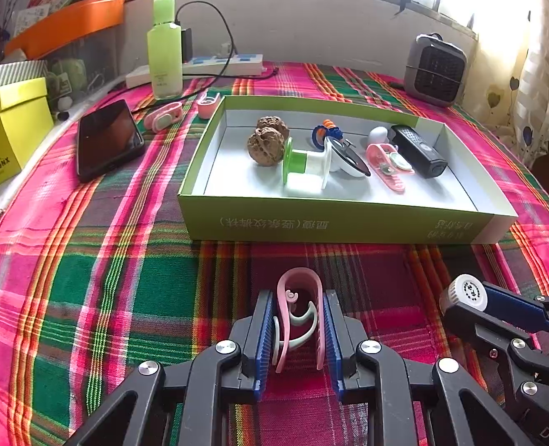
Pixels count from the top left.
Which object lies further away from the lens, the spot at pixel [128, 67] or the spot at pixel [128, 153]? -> the spot at pixel [128, 67]
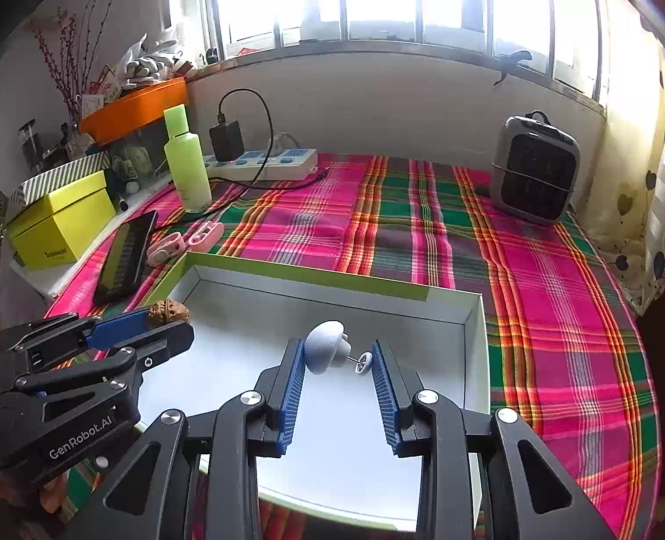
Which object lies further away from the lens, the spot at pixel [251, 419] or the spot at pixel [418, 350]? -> the spot at pixel [418, 350]
